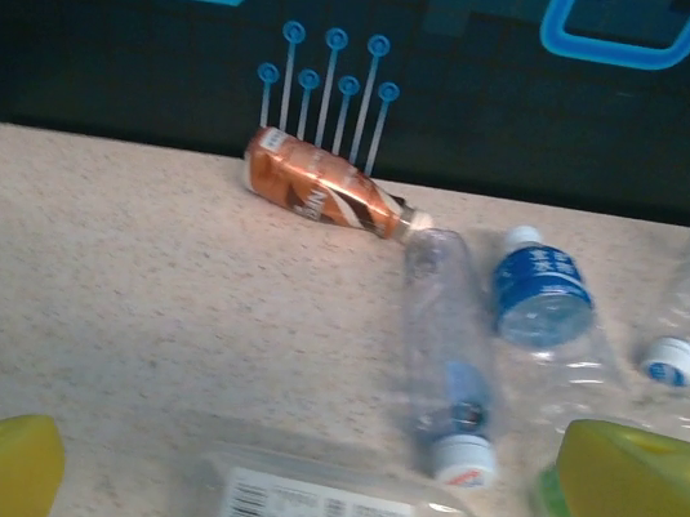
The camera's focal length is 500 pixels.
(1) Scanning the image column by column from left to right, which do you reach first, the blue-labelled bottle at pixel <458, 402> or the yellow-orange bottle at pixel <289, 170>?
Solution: the yellow-orange bottle
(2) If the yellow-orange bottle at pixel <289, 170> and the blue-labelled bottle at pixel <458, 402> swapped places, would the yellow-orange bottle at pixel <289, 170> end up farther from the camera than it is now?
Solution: no
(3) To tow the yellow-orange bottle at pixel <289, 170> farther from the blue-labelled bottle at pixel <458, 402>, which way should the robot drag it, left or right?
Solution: left
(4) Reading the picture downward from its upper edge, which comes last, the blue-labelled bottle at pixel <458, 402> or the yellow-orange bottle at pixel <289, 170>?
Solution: the blue-labelled bottle
